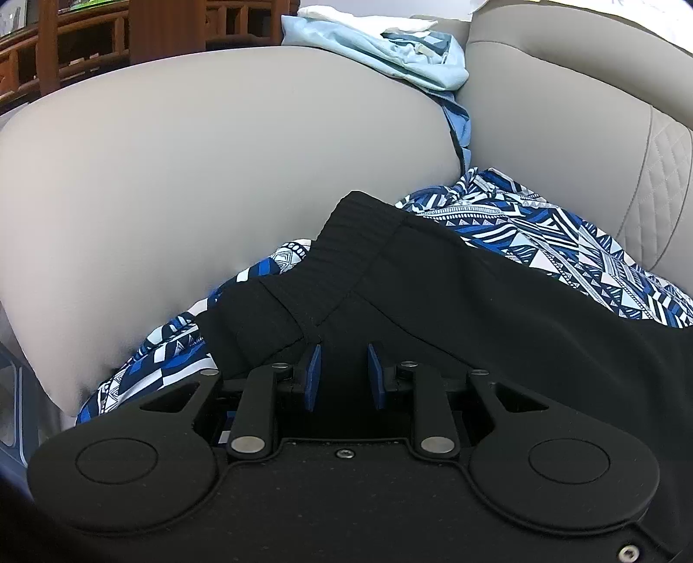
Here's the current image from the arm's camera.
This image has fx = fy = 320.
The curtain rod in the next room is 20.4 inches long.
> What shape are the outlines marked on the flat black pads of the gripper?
Round, like ovals
> Can you estimate how far pixel column 521, row 33 is from the black pants @ column 454, row 294? Reply in plain English.
The actual distance between the black pants @ column 454, row 294 and pixel column 521, row 33 is close to 19.0 in.
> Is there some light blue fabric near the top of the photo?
Yes, a light blue piece of fabric is bunched up near the top.
> Distance of pixel column 248, row 184 from the lens? Reply in plain English.
Pixel column 248, row 184 has a depth from the camera of 8.6 in.
> From where the camera sits, does the blue patterned cloth @ column 563, row 242 lie nearer than the sofa @ column 216, row 164? Reply YES or NO.
NO
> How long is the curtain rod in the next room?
The curtain rod in the next room is 20.4 inches long.
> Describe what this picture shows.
A black gripper is in front of a black garment with a gathered waistband, lying on blue, black and white patterned fabric on a light grey padded seat.
